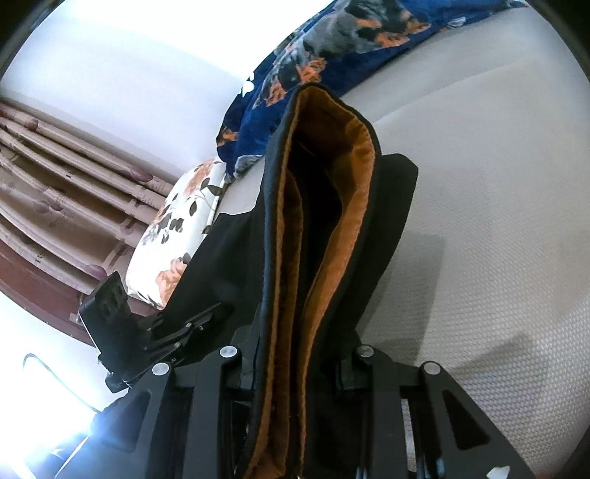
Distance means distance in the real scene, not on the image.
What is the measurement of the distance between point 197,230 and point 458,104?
2.279ft

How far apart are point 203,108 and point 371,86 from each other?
0.58 m

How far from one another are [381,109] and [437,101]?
0.289ft

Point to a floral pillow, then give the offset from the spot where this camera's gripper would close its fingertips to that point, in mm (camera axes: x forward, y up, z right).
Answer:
(177, 236), offset (541, 82, -379)

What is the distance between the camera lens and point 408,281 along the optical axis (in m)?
0.15

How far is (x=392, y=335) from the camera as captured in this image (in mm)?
140

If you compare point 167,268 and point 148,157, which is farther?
point 148,157

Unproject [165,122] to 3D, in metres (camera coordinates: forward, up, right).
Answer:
(0.677, 0.496, -0.501)

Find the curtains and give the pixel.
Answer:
(55, 177)

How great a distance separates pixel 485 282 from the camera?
0.331ft

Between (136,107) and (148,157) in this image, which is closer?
(136,107)

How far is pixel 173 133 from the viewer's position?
2.406 ft

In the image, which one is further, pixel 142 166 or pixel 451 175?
pixel 142 166

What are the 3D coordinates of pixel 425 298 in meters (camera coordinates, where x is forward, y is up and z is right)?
(0.132, -0.033, 0.088)

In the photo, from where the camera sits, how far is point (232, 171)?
0.60 metres

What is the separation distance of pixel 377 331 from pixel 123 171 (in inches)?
48.73

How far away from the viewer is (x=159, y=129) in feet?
2.33

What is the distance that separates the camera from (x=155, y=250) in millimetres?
704

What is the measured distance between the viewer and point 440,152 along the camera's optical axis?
15.7 centimetres
